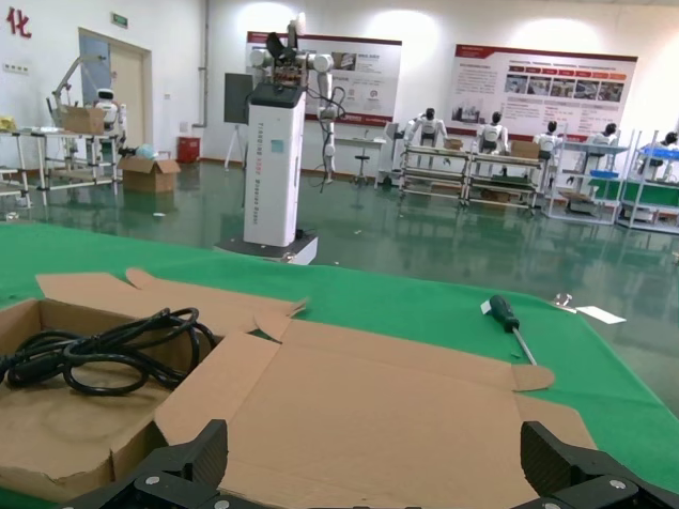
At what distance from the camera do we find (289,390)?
39.9 cm

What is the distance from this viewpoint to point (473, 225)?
4.84 m

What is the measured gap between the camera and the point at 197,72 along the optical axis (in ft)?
21.95

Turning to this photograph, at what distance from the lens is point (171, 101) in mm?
6379

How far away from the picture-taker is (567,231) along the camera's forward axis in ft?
16.23

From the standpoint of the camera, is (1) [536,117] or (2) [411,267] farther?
(1) [536,117]

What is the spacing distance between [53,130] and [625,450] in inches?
203.78

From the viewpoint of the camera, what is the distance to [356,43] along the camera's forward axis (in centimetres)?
612.8

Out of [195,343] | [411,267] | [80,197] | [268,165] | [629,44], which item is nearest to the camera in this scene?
[195,343]

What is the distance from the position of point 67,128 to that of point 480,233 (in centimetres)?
465.1

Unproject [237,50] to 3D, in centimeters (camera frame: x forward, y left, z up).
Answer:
(648.4, 157.5, 315.9)

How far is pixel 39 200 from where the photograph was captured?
4188 millimetres

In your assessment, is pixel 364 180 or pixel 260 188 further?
pixel 364 180

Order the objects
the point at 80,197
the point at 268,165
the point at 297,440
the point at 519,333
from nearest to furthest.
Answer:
the point at 297,440 → the point at 519,333 → the point at 268,165 → the point at 80,197

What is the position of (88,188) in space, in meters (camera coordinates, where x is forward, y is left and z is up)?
(4.836, 2.911, 0.762)

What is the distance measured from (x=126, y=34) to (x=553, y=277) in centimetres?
596.8

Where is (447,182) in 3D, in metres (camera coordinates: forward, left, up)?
(5.881, -1.517, 1.013)

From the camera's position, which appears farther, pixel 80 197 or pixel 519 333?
pixel 80 197

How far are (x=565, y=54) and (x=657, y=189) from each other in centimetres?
228.8

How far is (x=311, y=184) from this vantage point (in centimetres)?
611.4

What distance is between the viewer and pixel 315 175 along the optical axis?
631.0 centimetres

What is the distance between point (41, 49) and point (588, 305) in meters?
6.03

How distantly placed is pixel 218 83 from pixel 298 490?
7.26 m
